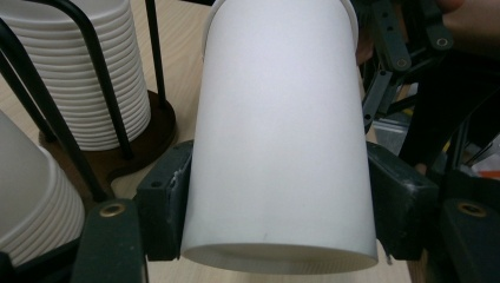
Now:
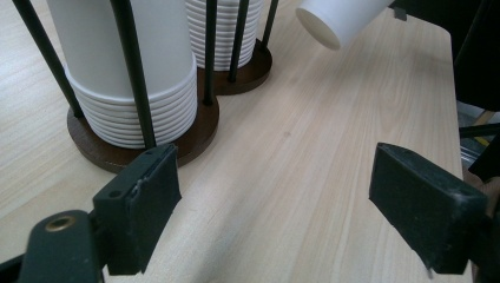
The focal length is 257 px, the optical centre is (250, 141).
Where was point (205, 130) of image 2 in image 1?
hidden
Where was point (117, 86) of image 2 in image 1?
out of view
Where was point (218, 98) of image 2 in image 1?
[115, 183]
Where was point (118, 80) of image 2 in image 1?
out of view
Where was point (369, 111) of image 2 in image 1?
hidden
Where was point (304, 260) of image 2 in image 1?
out of view
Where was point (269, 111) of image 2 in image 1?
hidden
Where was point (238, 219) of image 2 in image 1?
out of view
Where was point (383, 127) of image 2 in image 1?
hidden
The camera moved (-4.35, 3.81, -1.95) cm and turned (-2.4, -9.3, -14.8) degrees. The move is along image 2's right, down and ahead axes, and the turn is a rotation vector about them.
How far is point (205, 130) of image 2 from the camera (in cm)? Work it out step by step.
In image 1: hidden, so can't triangulate
Estimated depth ≈ 19.1 cm
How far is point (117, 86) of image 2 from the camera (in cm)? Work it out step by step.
In image 1: out of view, so can't triangulate
Estimated depth ≈ 13.2 cm
